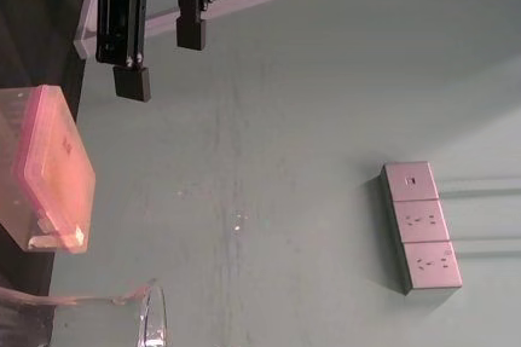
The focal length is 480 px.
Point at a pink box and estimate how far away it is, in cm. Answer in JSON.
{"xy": [30, 171], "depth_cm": 31.2}
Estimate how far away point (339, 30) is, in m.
1.11
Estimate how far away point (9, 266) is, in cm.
38.0
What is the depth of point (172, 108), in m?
1.02
